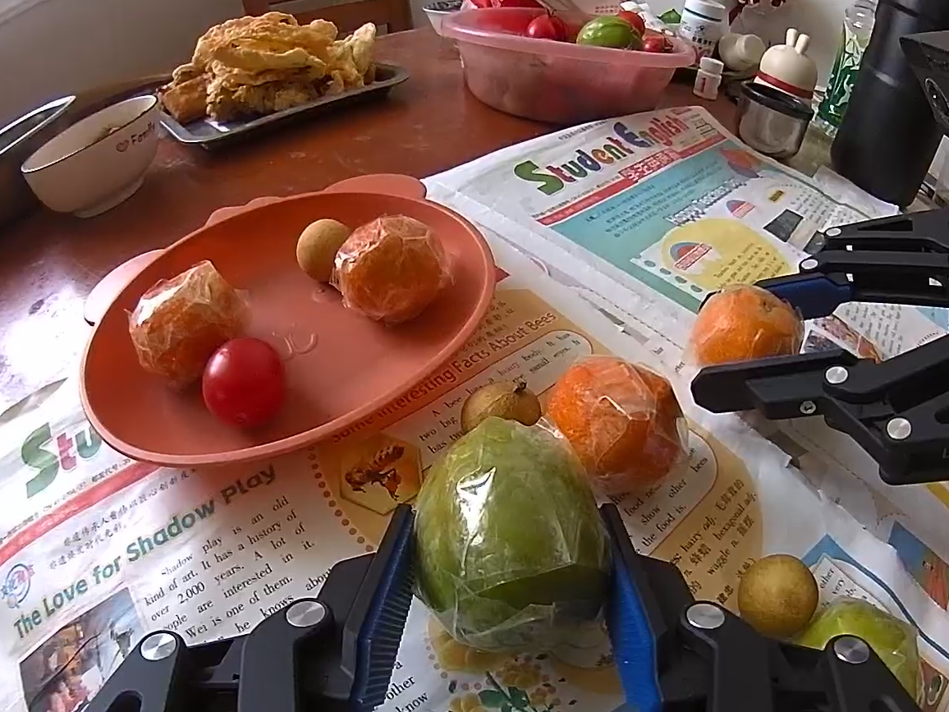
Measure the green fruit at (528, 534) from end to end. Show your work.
Actual size ≈ 3.9 cm
Edges: (415, 532), (607, 537)
Apparent size = √((607 − 415)² + (537 − 532)²) = 192 px
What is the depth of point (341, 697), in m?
0.063
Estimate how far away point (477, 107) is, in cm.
36.0
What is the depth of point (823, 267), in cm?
16.1
